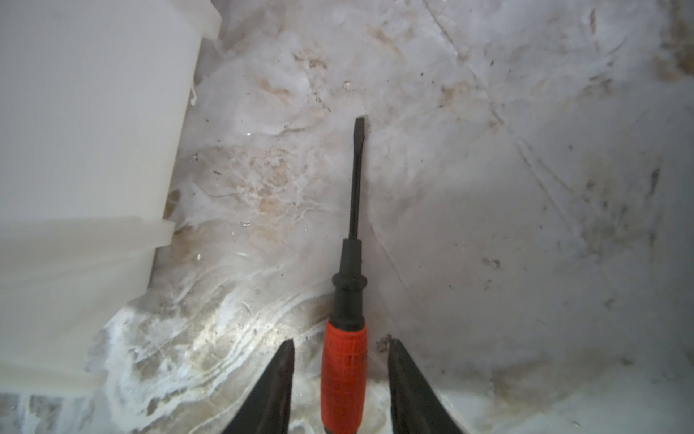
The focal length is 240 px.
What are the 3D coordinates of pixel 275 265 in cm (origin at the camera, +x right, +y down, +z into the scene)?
(-3.2, 2.2, 11.4)

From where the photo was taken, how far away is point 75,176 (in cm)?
7.5

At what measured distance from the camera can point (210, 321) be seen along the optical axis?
11.8 centimetres

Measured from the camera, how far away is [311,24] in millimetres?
110

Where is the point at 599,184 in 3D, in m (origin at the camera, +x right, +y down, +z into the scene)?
(0.108, -0.012, 0.102)

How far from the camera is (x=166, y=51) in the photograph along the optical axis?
0.310 feet

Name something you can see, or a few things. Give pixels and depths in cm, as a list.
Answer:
- screwdriver [347,293]: 10.0 cm
- bin [94,113]: 7.5 cm

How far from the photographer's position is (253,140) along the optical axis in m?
0.11

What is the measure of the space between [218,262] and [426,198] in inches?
3.99

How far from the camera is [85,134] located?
7.4cm

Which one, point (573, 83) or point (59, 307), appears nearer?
point (59, 307)

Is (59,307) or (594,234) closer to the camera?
(59,307)

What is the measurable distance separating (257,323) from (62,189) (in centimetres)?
8.2

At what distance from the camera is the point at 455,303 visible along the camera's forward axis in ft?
0.35

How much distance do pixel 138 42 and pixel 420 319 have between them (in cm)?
14.7

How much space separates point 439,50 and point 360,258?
0.300 feet

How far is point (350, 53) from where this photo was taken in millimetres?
109
